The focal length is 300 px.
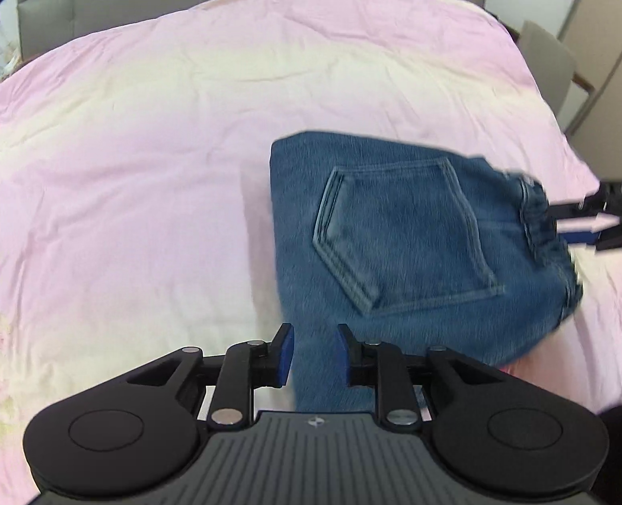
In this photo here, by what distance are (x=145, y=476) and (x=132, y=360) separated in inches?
8.47

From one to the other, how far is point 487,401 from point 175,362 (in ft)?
0.31

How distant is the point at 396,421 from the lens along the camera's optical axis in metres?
0.06

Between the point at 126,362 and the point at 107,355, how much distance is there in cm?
2.1

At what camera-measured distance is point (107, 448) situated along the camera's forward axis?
1.67 inches

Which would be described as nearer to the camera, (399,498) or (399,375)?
(399,498)

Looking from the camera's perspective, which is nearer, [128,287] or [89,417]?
[89,417]

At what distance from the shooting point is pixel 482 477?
0.04m

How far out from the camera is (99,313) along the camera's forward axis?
0.22m

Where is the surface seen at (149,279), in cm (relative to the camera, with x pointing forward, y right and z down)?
(24.8, -14.6, 2.3)

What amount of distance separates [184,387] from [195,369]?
0.039ft

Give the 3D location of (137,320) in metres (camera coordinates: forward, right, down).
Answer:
(0.229, -0.152, 0.057)

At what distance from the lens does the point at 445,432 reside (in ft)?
0.17

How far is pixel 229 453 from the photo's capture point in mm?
49

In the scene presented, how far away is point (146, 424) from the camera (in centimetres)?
5.3

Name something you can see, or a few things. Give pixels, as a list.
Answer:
- stitched back pocket (402,236)

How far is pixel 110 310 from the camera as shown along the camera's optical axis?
0.23 meters

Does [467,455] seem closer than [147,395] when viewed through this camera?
Yes
